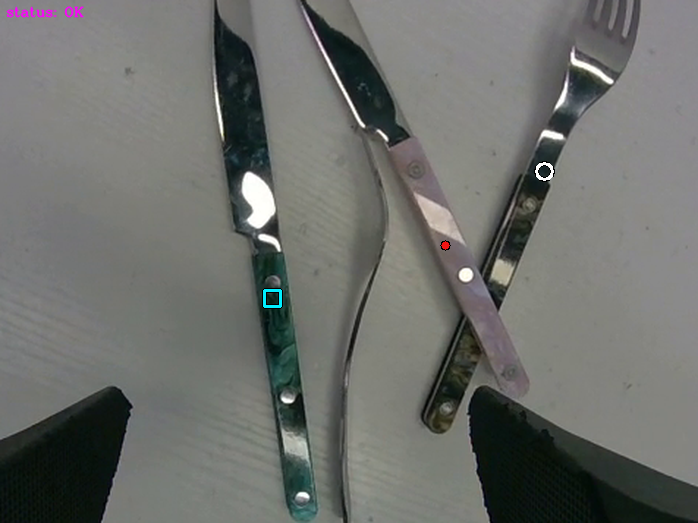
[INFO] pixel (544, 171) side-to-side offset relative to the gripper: Right by 4.0 inches.
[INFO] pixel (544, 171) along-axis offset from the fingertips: 5.0 inches.
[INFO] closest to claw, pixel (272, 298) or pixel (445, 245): Pixel (272, 298).
